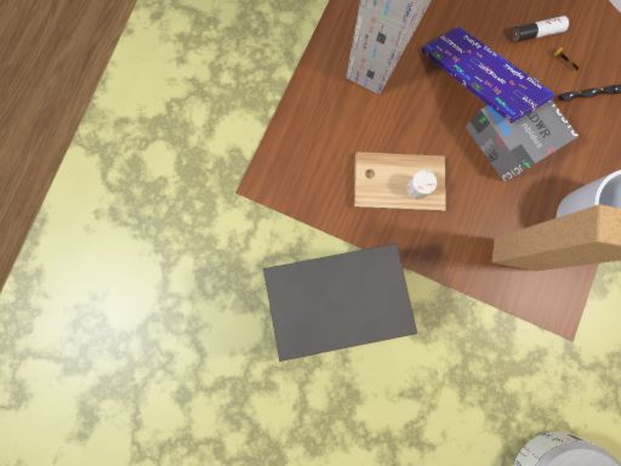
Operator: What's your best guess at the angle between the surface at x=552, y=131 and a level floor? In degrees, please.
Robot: 0 degrees
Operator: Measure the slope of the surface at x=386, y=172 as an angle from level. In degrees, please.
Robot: 0 degrees
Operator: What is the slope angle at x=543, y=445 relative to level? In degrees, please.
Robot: 89 degrees
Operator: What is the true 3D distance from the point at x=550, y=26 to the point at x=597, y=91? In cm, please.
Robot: 8 centimetres
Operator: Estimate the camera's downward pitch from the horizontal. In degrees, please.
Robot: 81 degrees
